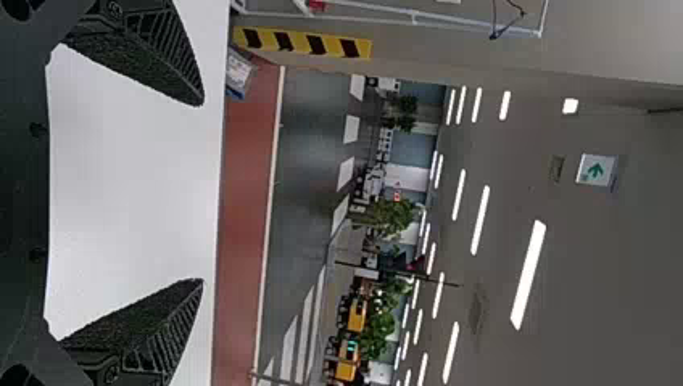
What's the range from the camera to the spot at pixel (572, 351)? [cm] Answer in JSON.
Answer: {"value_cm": 278.3}
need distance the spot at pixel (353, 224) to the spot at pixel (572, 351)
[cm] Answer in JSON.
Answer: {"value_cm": 603.0}
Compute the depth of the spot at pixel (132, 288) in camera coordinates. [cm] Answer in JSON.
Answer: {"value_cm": 33.8}
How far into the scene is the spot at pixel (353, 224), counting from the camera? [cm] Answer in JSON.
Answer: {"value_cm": 858.5}
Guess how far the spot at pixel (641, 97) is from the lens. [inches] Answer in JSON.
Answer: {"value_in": 77.9}
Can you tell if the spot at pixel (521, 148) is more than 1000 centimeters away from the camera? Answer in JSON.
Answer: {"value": false}
